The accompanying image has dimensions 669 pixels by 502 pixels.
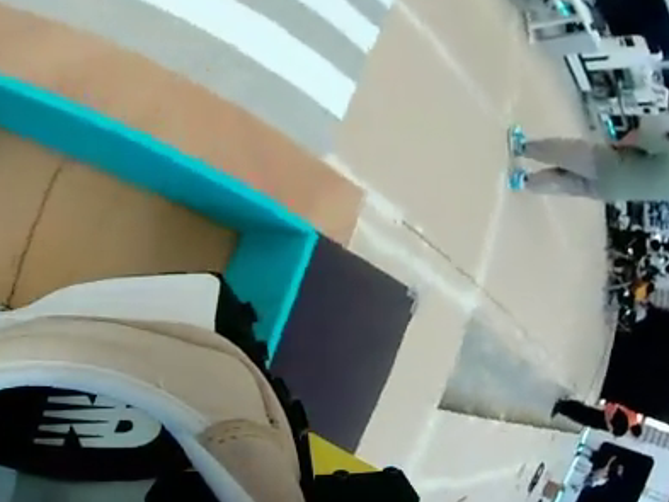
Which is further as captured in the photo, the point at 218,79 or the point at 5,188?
the point at 218,79

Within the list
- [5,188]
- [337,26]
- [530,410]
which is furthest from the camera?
[530,410]

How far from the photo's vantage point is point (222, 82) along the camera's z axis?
3.723 ft

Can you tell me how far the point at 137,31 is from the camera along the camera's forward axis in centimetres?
93.1

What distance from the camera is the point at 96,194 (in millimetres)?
289

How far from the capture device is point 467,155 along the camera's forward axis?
2.035 m

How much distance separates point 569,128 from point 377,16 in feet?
11.157

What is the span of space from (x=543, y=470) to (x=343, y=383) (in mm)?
5694

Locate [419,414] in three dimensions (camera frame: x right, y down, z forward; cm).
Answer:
(51.9, 92.2, 188.7)

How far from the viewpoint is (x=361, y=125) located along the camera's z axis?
59.80 inches

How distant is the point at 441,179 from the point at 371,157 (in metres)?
0.522

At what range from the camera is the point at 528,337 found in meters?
2.818

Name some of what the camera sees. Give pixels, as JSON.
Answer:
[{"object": "shoe", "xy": [7, 399]}]

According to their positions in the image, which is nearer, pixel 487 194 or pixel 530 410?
pixel 487 194

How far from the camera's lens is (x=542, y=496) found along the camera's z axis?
4.469 metres

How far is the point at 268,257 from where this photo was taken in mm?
314

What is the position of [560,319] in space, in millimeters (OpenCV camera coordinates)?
(2578, 644, 3411)

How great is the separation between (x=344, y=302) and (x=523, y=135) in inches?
109.94
